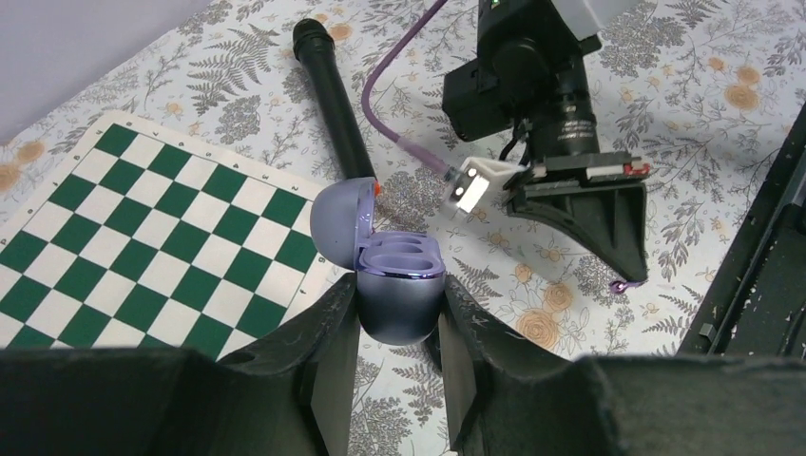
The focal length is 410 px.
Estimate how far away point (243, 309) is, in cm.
38.9
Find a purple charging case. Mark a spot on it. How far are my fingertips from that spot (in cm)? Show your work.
Where the fingertips would meet: pixel (398, 283), depth ≈ 14.9 cm
Purple charging case: pixel (393, 258), depth ≈ 12.4 cm
Ahead = object depth − fingertip depth = 12.4 − 14.9 = -2.5 cm
Right of the fingertips ≈ -0.1 cm
Down from the fingertips ≈ -1.1 cm
Straight-line distance = √(ahead² + right² + down²) = √((-2.5)² + (-0.1)² + (-1.1)²) = 2.7 cm
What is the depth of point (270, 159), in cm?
45.8
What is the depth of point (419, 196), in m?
0.44
